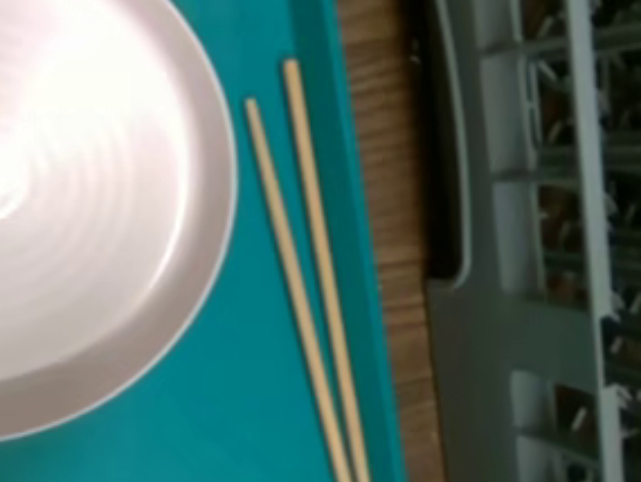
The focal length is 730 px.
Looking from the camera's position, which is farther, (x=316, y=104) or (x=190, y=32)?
(x=316, y=104)

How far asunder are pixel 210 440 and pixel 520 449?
0.454 feet

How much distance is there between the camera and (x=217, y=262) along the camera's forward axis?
28.4cm

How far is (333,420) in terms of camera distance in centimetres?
33.7

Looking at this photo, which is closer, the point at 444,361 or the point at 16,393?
the point at 16,393

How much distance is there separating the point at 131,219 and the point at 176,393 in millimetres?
76

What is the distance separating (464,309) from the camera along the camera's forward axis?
13.47 inches

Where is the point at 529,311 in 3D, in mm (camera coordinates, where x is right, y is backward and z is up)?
(87, -308, -30)

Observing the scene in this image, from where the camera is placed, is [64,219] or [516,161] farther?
[516,161]

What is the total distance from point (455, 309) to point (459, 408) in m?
0.051

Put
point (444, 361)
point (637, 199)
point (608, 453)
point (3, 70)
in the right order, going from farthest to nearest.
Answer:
point (637, 199) → point (444, 361) → point (608, 453) → point (3, 70)

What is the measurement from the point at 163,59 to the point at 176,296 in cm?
9.1

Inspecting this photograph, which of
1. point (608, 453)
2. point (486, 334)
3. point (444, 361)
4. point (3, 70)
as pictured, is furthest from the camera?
point (444, 361)

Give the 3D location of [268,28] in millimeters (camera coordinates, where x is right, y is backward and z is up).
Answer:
(-22, -308, 90)

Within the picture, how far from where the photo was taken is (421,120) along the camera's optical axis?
0.353 metres

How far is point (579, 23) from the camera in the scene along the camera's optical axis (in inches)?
10.26

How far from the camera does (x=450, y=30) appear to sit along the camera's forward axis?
1.021 feet

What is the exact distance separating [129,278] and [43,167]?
5.3cm

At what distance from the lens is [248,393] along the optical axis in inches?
12.62

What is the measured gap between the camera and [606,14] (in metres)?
0.389

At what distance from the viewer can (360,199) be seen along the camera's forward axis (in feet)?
1.061

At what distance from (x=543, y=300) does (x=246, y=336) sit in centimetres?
12.6

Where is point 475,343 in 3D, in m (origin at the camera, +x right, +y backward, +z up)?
(0.072, -0.341, -0.047)
